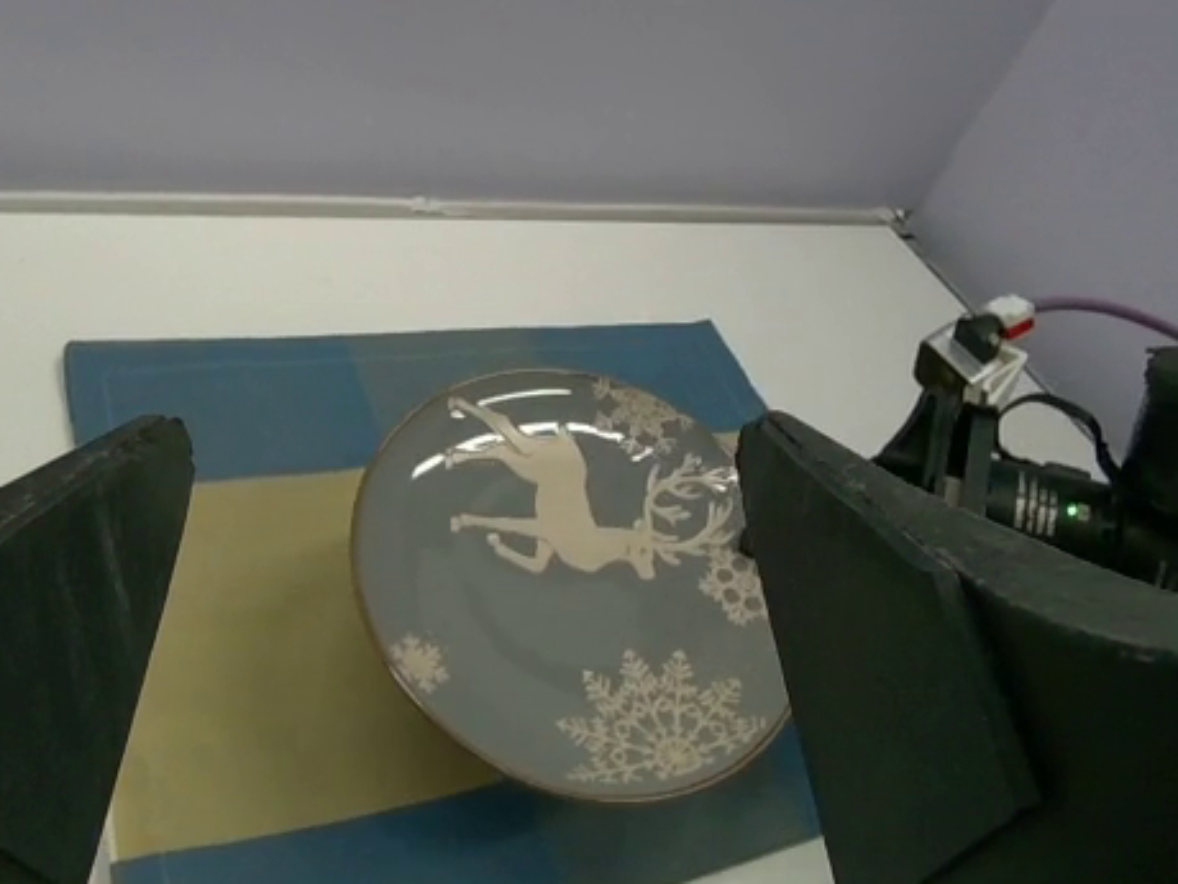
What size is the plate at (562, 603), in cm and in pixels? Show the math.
Real size ≈ 20.7 cm
Opposite edges: (509, 371), (608, 800)
Apparent size = √((608 - 509)² + (800 - 371)²) = 440 px
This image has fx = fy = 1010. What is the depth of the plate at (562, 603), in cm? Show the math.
Distance = focal length · real size / apparent size = 1010 · 20.7 / 440 = 47.5 cm
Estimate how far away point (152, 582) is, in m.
0.134
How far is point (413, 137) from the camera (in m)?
0.785
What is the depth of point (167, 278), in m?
0.665
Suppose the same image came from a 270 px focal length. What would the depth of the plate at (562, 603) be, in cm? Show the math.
Distance = focal length · real size / apparent size = 270 · 20.7 / 440 = 12.7 cm
